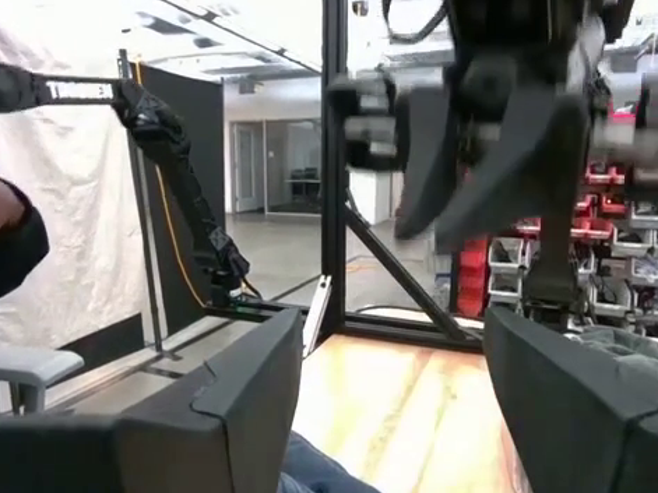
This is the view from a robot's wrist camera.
Tell me: point (x=102, y=310) or point (x=482, y=386), which is nearer the camera?

point (x=482, y=386)

Check which of point (x=375, y=85) and point (x=42, y=173) is farther from the camera.

point (x=42, y=173)

how far is point (x=102, y=310) from point (x=42, y=173) in real life

0.72m

Point (x=482, y=386) to point (x=159, y=207), how far?

2.23m

What depth does the camera see point (x=159, y=207) at?

2.49m

how about point (x=499, y=273), is it farther than 1m from the camera

yes

